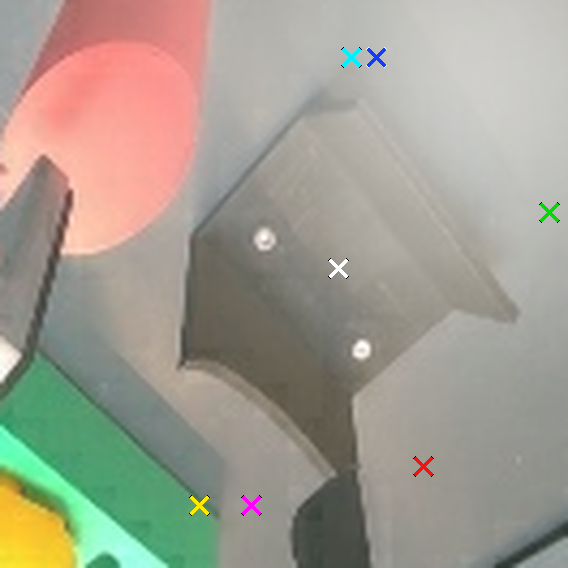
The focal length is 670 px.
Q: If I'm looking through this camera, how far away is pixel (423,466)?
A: Estimated at 42.9 cm.
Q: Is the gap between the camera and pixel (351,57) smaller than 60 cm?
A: yes
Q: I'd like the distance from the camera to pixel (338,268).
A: It's 34.7 cm away.
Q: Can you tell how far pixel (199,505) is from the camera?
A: 43.4 cm or so.
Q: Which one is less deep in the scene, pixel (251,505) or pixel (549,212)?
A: Pixel (549,212).
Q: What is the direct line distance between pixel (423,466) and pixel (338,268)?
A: Approximately 13.6 cm.
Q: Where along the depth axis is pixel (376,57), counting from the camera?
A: Approximately 30.3 cm.
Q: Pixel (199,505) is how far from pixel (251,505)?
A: Somewhere around 3.4 cm.
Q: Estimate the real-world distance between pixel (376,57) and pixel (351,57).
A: 1.2 cm or so.
